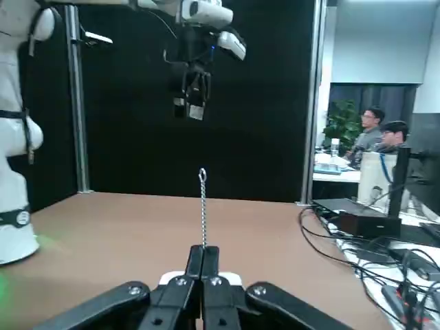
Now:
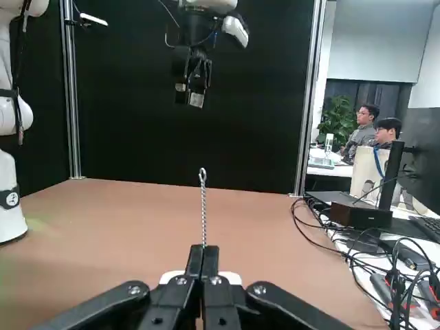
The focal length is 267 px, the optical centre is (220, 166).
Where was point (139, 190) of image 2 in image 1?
[146, 203]
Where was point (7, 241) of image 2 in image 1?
[18, 260]
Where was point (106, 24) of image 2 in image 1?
[111, 41]
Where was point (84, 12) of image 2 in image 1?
[89, 31]
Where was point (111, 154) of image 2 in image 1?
[117, 167]
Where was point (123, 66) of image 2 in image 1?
[128, 81]
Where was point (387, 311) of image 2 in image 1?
[400, 325]
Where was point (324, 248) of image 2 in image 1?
[332, 259]
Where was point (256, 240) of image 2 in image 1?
[263, 252]
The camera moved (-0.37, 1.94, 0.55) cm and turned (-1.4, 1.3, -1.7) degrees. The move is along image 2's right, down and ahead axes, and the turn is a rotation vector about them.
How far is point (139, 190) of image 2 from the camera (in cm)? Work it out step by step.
Match in image 1: (146, 203)
Lens distortion: small
Corrected for the turn = (146, 203) rotated by (1.4, -1.3, 1.7) degrees = (139, 194)
Shift in y = 194 - 190 = 4 px, too small to triangulate
Depth ≈ 123.7 cm
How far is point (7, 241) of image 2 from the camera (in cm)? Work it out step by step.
Match in image 1: (18, 260)
Lens distortion: small
Corrected for the turn = (18, 260) rotated by (1.4, -1.3, 1.7) degrees = (7, 248)
Shift in y = 248 - 241 = 7 px, too small to triangulate
Depth ≈ 72.7 cm
